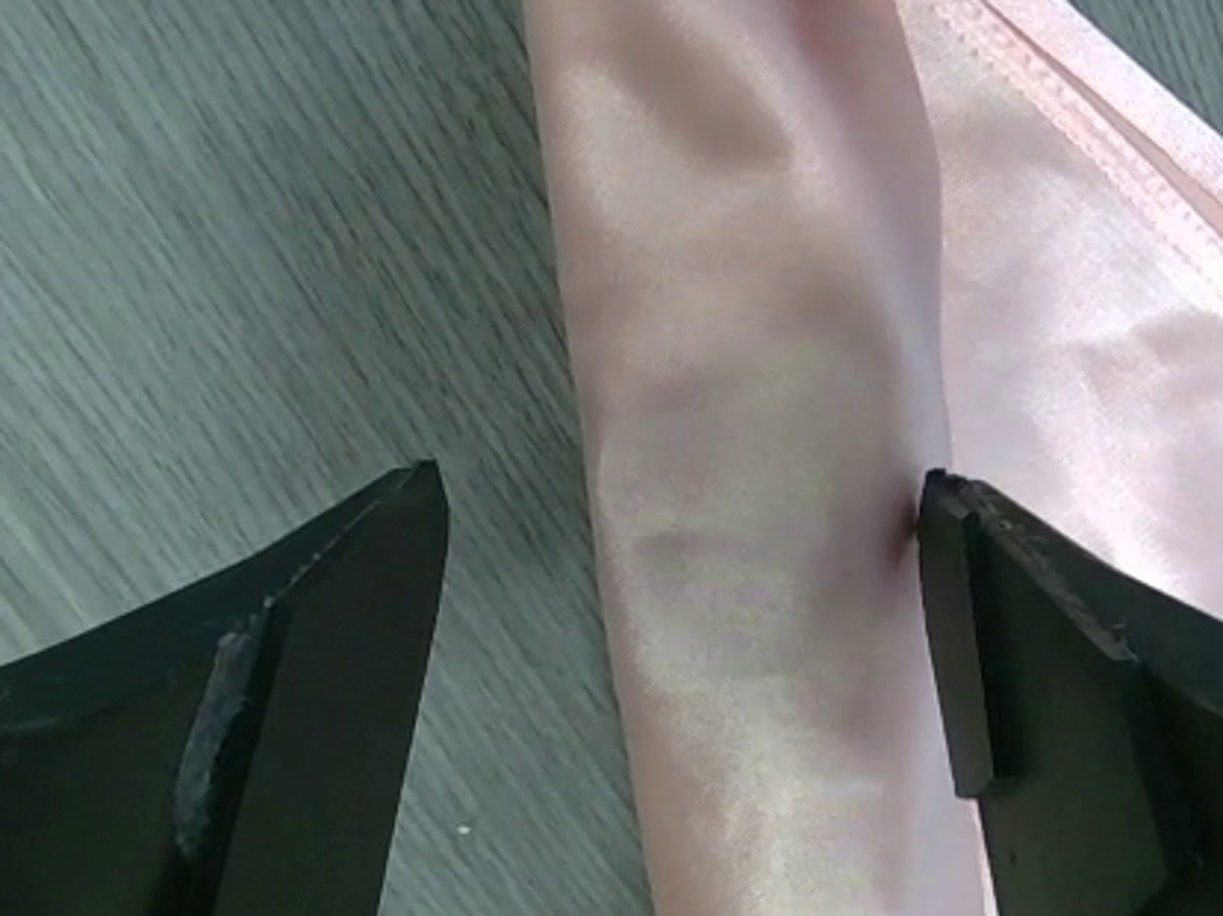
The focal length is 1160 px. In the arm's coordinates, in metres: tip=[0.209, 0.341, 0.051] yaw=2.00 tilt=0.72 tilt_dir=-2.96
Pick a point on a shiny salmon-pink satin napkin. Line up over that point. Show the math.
Shiny salmon-pink satin napkin: at (888, 225)
Spot straight below the gripper: (668, 484)
Gap right in the picture ≈ 0.032 m
Gap up in the picture ≈ 0.036 m
Picture right, in the arm's axes = (cos(yaw), sin(yaw)) = (cos(2.00), sin(2.00)) = (-0.416, 0.909)
Picture up, in the arm's axes = (-sin(yaw), cos(yaw)) = (-0.909, -0.416)
Move = gap right * picture right + gap up * picture up = 0.032 * (-0.416, 0.909) + 0.036 * (-0.909, -0.416) = (-0.046, 0.014) m
New position = tip + move = (0.209, 0.341) + (-0.046, 0.014) = (0.163, 0.355) m
Distance to move = sqrt((-0.046)^2 + 0.014^2) = 0.048 m
Lined up to begin with (within 0.02 m)? 0.048 >= 0.02, so no
